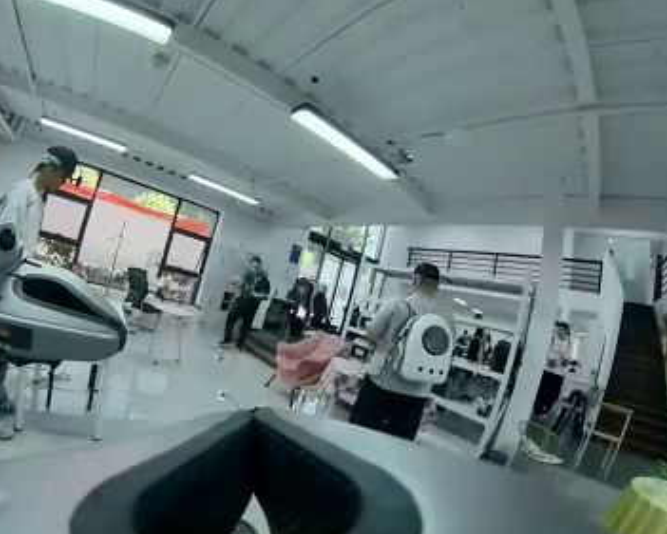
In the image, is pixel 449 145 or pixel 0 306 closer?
pixel 0 306

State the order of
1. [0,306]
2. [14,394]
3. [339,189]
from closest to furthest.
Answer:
1. [0,306]
2. [14,394]
3. [339,189]

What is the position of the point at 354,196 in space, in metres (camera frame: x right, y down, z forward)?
(0.326, -1.031, 4.247)

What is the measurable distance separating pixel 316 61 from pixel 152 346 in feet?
12.009

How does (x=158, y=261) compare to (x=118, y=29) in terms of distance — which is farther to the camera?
(x=158, y=261)

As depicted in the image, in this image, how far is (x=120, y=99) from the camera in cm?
233.8

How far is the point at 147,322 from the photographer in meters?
3.943

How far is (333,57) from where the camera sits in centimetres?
176.7

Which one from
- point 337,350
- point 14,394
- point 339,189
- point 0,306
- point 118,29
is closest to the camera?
point 0,306

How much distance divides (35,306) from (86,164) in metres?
5.286

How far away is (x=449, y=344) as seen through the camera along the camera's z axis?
5.684ft

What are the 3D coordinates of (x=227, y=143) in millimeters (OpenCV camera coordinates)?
(-1257, -1554, 3204)

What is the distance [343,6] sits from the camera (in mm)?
1344

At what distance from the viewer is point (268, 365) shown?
429.0 cm

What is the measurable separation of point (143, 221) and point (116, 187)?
75.6 centimetres

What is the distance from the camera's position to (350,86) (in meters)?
2.046

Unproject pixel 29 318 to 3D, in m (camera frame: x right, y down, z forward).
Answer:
(-0.196, 0.035, 0.119)

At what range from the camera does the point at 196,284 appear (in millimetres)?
4423

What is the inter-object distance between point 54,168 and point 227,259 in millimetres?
3570

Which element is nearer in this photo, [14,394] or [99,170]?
[14,394]

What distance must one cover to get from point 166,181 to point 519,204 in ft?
16.302

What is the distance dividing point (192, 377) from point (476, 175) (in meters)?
3.792

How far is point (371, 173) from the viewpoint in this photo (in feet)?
11.180
